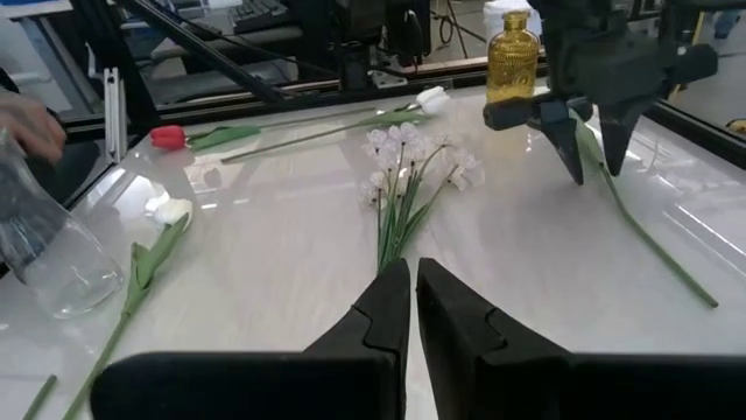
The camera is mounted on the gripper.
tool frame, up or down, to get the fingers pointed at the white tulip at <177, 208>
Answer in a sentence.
Shift down.

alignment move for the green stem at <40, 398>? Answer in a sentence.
Translate 23 centimeters left and 14 centimeters down.

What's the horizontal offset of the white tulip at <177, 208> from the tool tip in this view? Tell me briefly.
Estimate: 21 centimeters left.

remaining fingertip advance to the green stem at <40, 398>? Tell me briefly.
Close to 9 centimeters.

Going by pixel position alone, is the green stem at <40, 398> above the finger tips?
No.

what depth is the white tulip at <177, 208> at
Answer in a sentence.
It's roughly 38 centimeters from the lens.

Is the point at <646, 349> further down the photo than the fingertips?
Yes.

